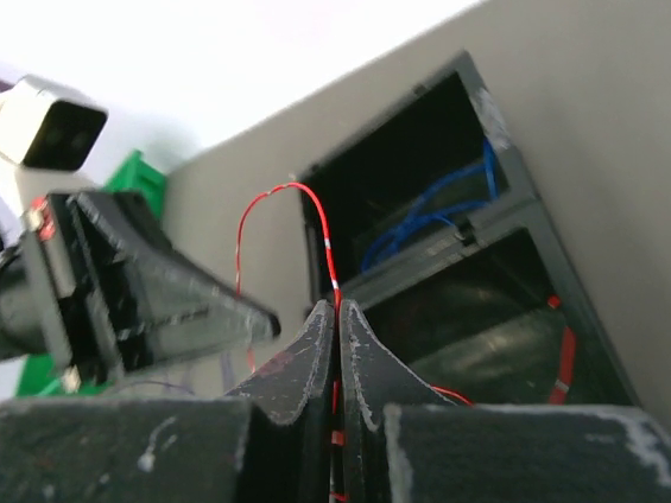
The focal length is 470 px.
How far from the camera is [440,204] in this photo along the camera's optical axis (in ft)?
1.093

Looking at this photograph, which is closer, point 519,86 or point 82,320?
point 82,320

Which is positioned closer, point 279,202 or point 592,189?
point 592,189

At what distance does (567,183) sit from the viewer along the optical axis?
274 mm

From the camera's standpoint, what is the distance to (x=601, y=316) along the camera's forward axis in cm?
23.0

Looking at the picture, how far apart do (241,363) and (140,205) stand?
0.202 metres

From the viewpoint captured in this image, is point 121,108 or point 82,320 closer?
point 82,320

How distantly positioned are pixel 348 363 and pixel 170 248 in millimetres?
191

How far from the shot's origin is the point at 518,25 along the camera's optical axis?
36.0 cm

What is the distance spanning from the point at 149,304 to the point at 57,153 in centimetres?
9.8

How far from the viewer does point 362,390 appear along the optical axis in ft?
0.259

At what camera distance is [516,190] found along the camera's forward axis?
20.2cm

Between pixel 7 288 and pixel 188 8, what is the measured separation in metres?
0.397

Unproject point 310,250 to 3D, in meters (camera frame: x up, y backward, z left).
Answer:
(0.001, -0.349, 0.018)

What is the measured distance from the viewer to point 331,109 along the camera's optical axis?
505mm

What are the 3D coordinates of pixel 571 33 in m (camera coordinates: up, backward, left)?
(0.154, -0.319, -0.167)

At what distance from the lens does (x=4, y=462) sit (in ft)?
0.105
